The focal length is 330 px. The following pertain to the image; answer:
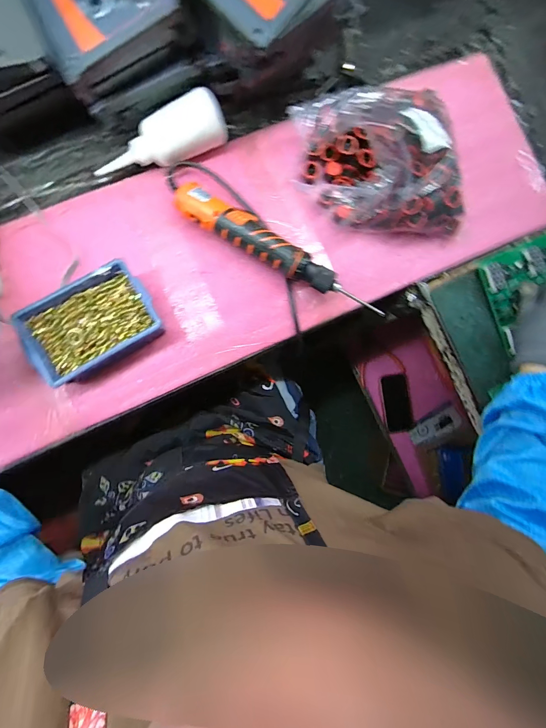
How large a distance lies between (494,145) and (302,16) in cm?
33.6

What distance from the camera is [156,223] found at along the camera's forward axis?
44.6 centimetres

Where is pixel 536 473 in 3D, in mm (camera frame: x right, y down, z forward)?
(297, 123, 373)

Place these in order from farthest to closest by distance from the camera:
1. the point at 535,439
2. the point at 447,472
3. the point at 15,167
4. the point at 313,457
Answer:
the point at 447,472, the point at 313,457, the point at 15,167, the point at 535,439

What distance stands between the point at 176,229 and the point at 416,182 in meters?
0.316

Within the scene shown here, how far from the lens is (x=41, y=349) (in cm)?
38.4

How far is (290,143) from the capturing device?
448mm

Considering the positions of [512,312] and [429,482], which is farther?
[429,482]

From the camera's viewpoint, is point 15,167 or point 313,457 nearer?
point 15,167

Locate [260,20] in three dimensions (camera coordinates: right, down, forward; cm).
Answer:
(-1.2, -32.8, 31.5)

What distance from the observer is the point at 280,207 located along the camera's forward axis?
46.5 centimetres

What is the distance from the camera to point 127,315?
0.400 m

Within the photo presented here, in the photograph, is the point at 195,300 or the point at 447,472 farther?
the point at 447,472

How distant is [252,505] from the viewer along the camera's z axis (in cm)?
28.9

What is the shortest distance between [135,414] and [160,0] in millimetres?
552

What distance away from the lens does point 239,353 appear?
0.449m

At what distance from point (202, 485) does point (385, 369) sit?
67.3 centimetres

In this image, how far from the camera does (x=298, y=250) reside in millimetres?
418

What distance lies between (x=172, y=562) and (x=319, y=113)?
0.515 m

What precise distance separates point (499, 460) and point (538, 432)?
0.176ft

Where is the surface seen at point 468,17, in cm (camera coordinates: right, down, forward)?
(30.1, -53.3, 50.9)

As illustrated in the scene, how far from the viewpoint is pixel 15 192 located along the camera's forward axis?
433 mm

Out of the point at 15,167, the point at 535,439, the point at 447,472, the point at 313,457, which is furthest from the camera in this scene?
the point at 447,472
